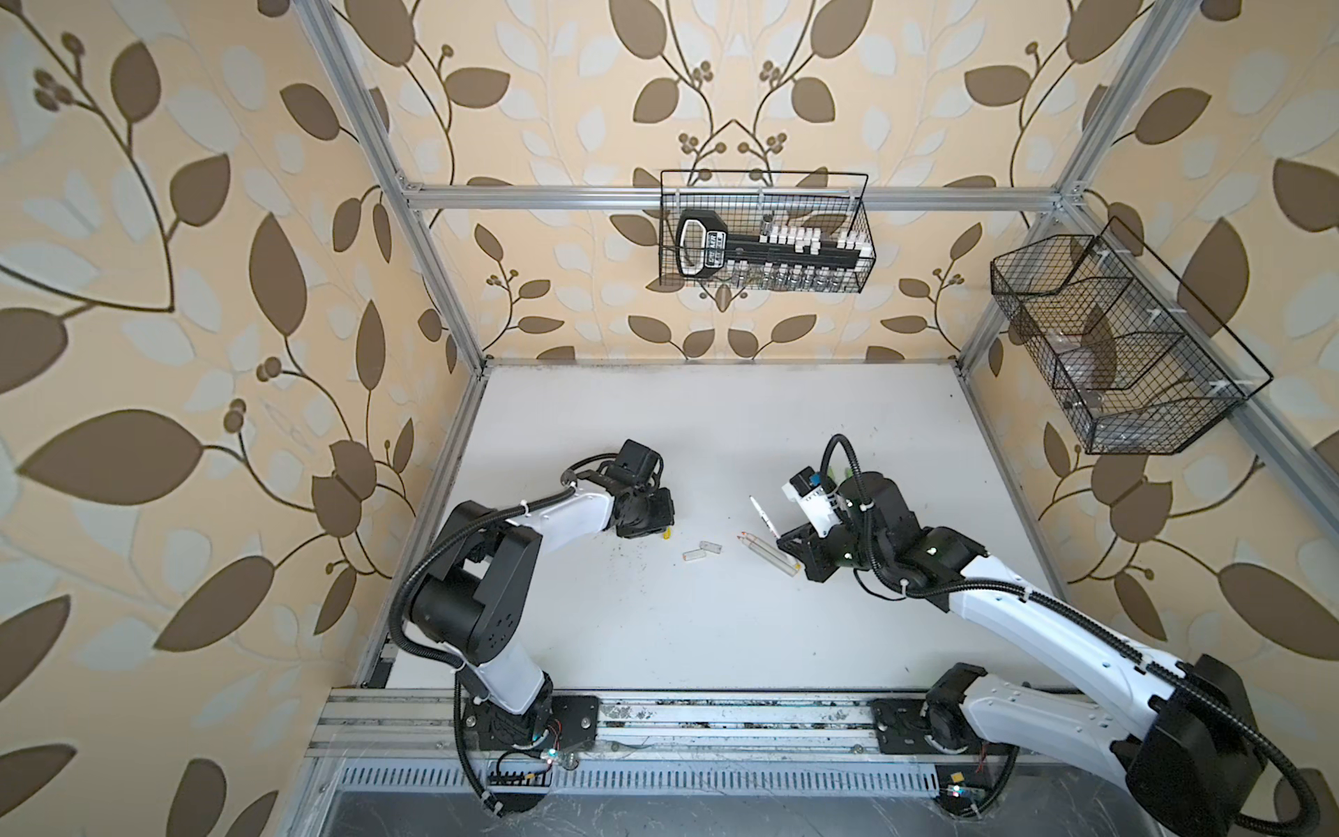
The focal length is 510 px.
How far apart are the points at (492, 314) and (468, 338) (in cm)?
9.2
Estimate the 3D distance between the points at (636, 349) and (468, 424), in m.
0.420
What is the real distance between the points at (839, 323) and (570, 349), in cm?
64.8
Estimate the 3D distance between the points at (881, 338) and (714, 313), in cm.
40.2
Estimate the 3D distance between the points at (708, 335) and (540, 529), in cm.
79.1
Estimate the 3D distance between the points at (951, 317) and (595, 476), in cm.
91.5
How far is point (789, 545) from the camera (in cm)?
78.1
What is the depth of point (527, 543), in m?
0.478
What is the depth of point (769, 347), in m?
1.253
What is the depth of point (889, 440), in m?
1.090
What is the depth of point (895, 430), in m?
1.102
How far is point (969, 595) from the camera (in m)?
0.529
